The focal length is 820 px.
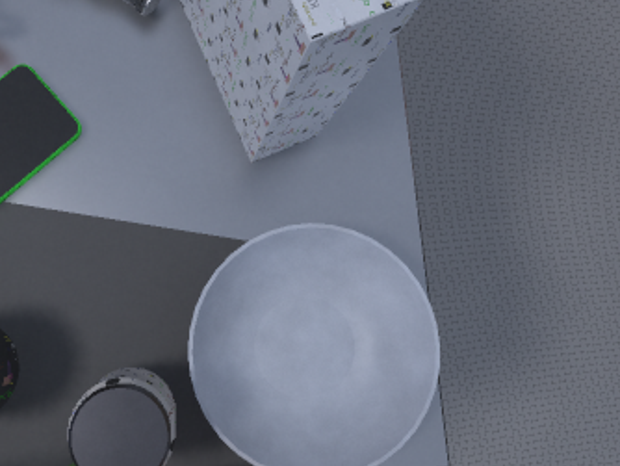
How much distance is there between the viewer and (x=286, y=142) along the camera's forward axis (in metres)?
0.62

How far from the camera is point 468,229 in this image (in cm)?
146.0

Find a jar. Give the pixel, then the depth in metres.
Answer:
[123,429], 0.490 metres

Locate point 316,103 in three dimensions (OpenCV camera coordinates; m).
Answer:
(0.004, -0.081, 0.513)

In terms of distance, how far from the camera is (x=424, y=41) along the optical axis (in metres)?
1.48

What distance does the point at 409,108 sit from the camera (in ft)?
4.80

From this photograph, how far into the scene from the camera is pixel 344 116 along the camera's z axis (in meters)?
0.66

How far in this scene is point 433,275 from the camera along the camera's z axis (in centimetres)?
144.2

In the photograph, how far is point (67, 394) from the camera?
60.8cm

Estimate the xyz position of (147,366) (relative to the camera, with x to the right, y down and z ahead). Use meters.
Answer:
(-0.123, 0.101, 0.619)

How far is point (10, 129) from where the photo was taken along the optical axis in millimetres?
611
